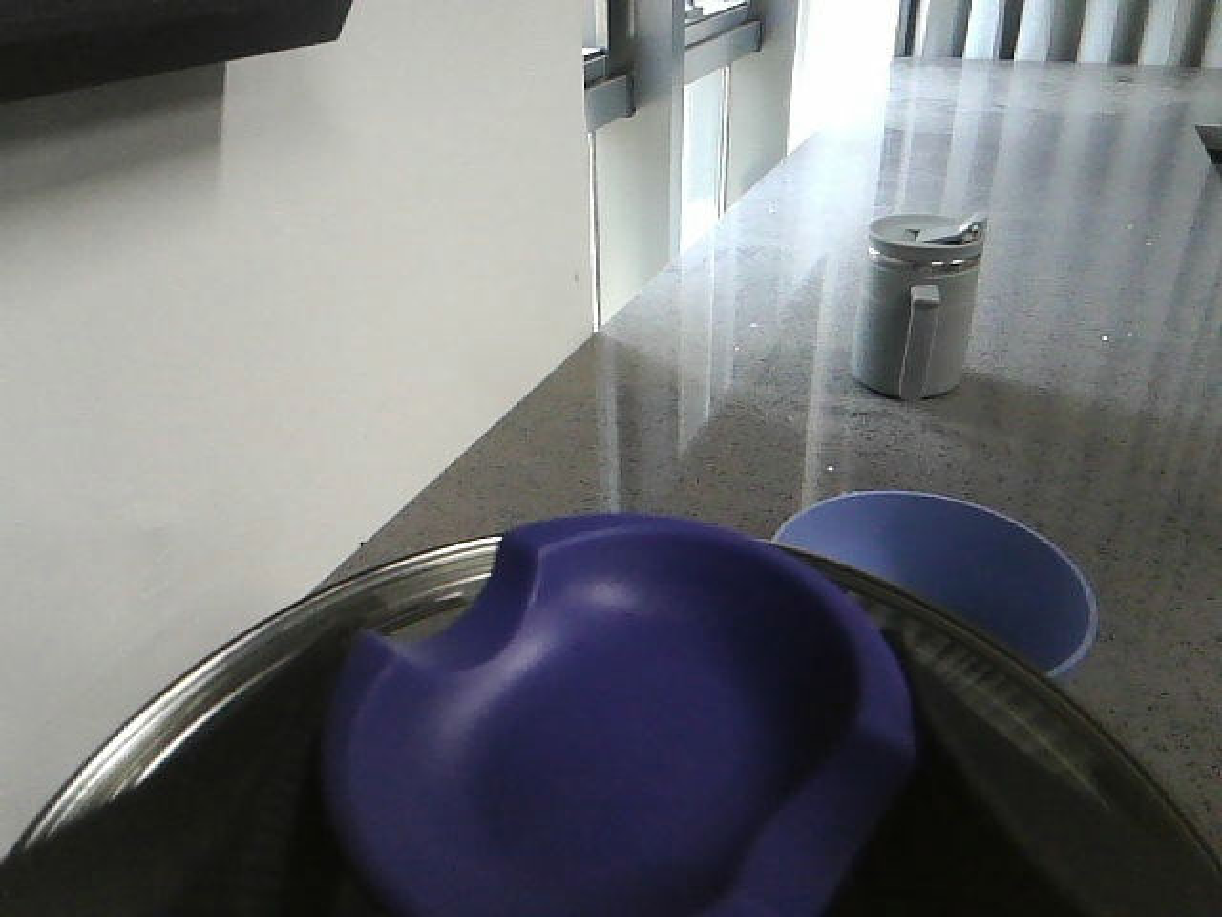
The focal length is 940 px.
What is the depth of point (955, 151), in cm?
144.7
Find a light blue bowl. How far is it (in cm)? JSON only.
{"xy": [961, 554], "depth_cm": 50.4}
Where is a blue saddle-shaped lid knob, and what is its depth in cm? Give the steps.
Position in the image: (659, 725)
Endpoints: (329, 716), (911, 716)
Apparent size = 911 - 329 = 582 px
Real size ≈ 5.6 cm
Distance = focal length * real size / apparent size = 940 * 5.6 / 582 = 9.0 cm
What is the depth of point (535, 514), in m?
0.612
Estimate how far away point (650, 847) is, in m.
0.087
